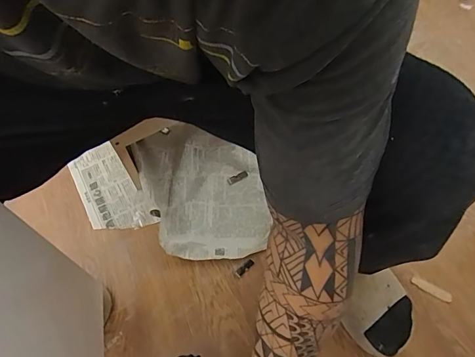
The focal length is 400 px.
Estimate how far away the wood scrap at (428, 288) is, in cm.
73.3
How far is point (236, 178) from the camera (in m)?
0.868
